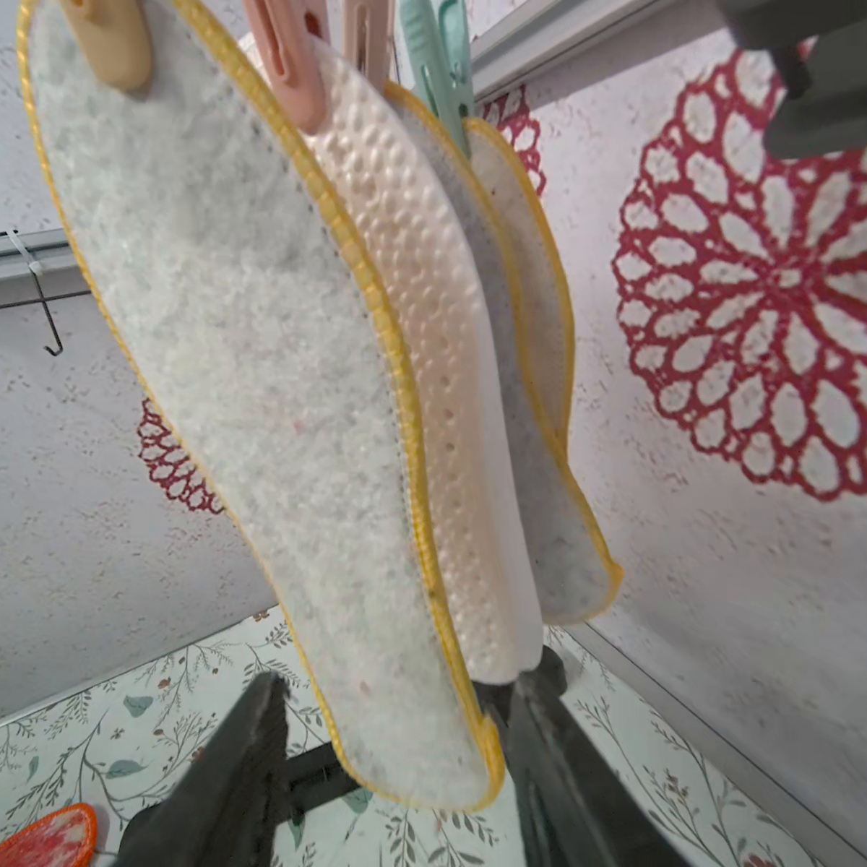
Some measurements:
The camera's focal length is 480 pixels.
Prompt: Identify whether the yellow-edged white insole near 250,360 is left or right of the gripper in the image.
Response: Left

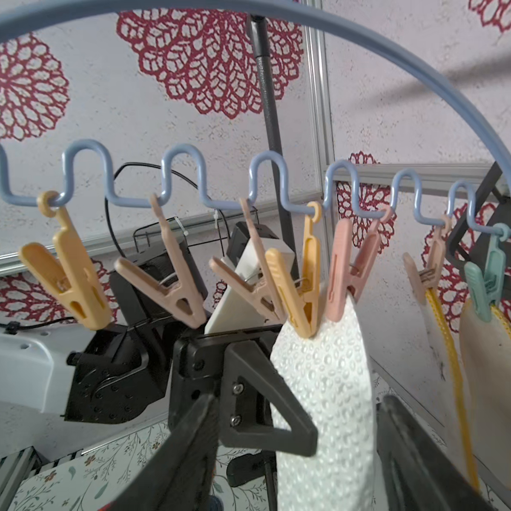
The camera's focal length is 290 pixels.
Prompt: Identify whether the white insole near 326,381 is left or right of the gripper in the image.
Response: Right

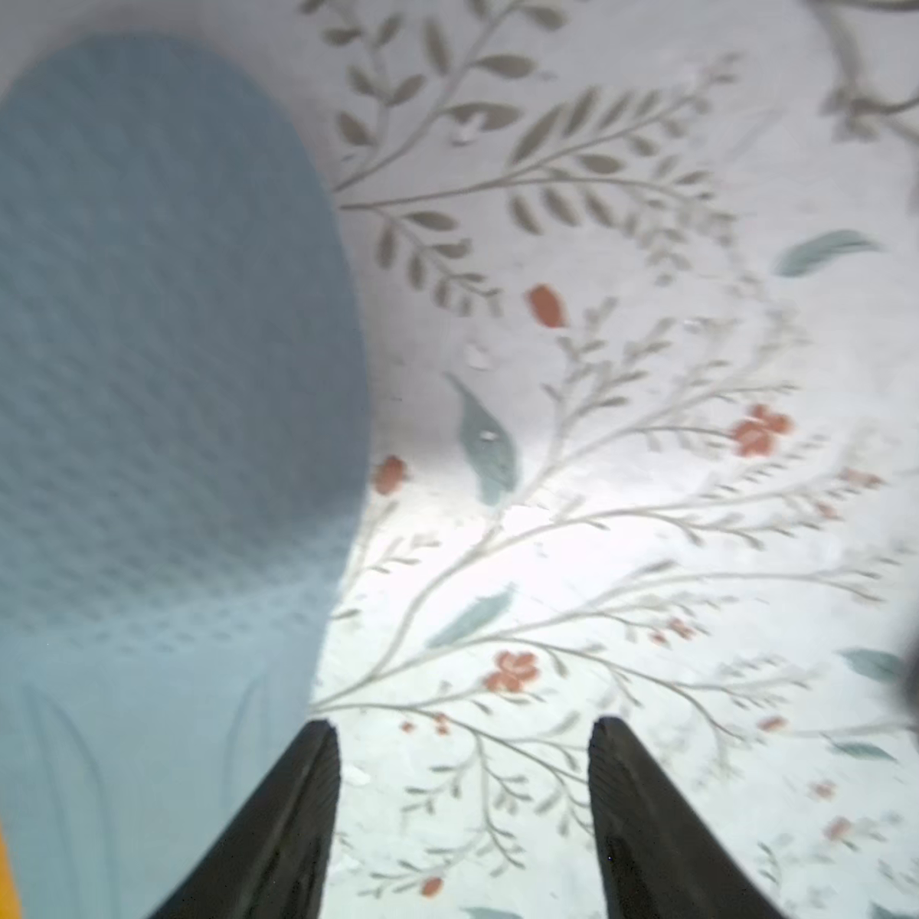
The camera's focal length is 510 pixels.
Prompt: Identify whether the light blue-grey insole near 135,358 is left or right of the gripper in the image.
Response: Left

